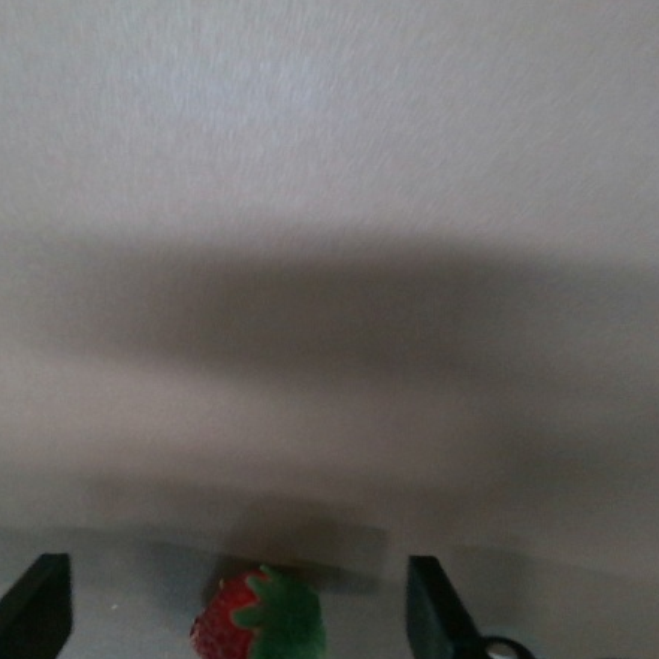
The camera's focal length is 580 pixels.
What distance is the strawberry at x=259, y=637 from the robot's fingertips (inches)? 1.1 inches.
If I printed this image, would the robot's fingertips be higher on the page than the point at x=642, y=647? Yes.
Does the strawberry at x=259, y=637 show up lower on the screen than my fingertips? Yes.
